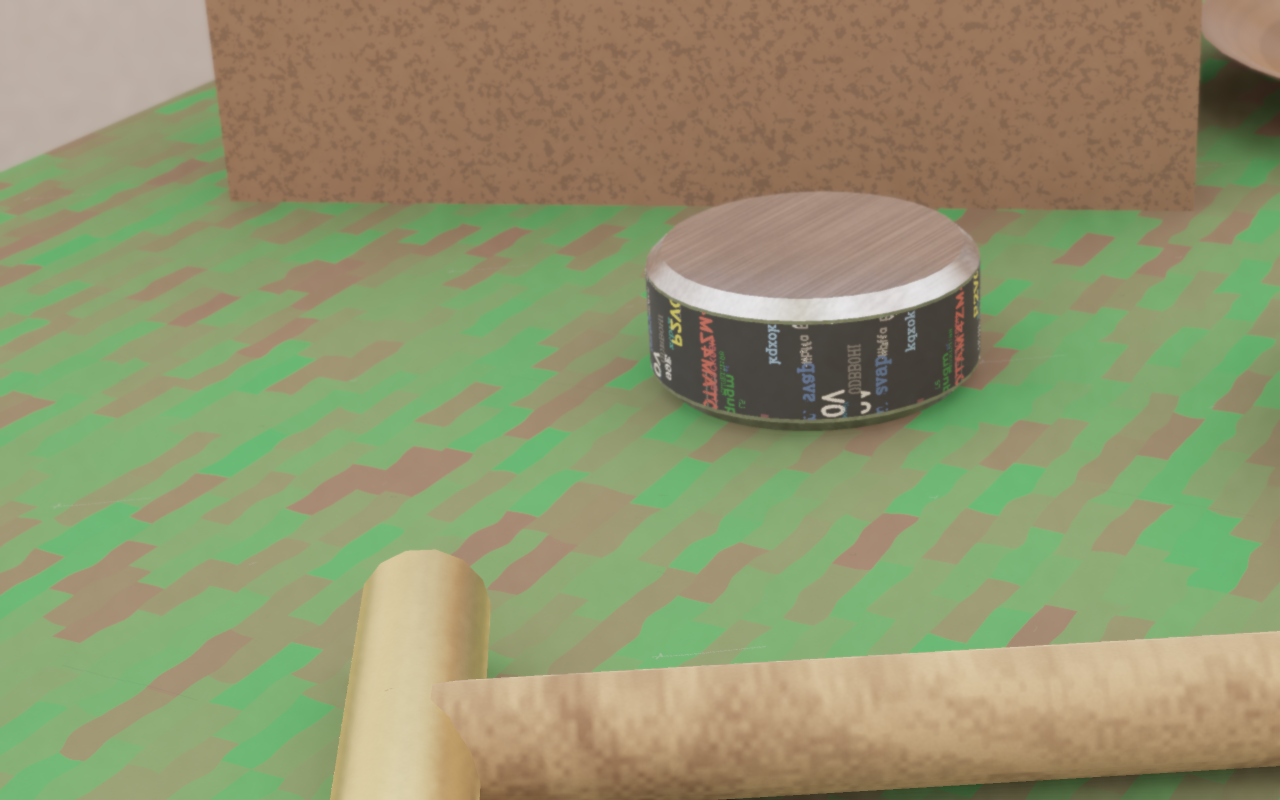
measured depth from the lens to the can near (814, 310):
59.5 cm
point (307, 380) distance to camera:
65.6 cm
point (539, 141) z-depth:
76.4 cm
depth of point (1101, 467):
58.3 cm
